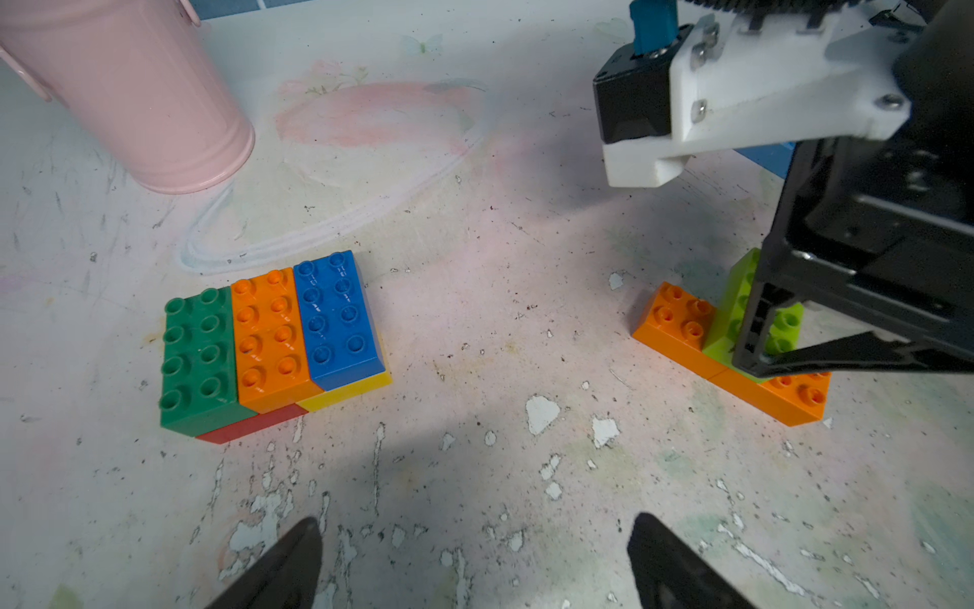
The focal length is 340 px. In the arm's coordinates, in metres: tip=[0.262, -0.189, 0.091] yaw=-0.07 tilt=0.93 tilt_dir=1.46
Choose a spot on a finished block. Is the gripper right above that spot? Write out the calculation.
Finished block: pixel (201, 407)
Going straight down, the gripper lands at: (468, 513)
Error right in the image ≈ -0.119 m
Error up in the image ≈ 0.041 m
Image right, in the arm's axes = (cos(yaw), sin(yaw)) = (cos(-0.07), sin(-0.07)) = (0.998, -0.070)
Image up, in the arm's axes = (-sin(yaw), cos(yaw)) = (0.070, 0.998)
Move = error right · image right + error up · image up = -0.119 · (0.998, -0.070) + 0.041 · (0.070, 0.998) = (-0.116, 0.049) m
New position = tip + move = (0.262, -0.189) + (-0.116, 0.049) = (0.146, -0.140) m
Length of the move = √((-0.116)² + 0.049²) = 0.126 m
Lined up (within 0.02 m)? 0.126 ≥ 0.02, so no
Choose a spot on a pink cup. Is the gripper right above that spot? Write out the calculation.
Pink cup: pixel (116, 56)
Going straight down, the gripper lands at: (468, 513)
Error right in the image ≈ -0.194 m
Error up in the image ≈ 0.210 m
Image right, in the arm's axes = (cos(yaw), sin(yaw)) = (cos(-0.07), sin(-0.07)) = (0.998, -0.070)
Image up, in the arm's axes = (-sin(yaw), cos(yaw)) = (0.070, 0.998)
Move = error right · image right + error up · image up = -0.194 · (0.998, -0.070) + 0.210 · (0.070, 0.998) = (-0.179, 0.223) m
New position = tip + move = (0.262, -0.189) + (-0.179, 0.223) = (0.083, 0.034) m
Length of the move = √((-0.179)² + 0.223²) = 0.286 m
Lined up (within 0.02 m)? 0.286 ≥ 0.02, so no
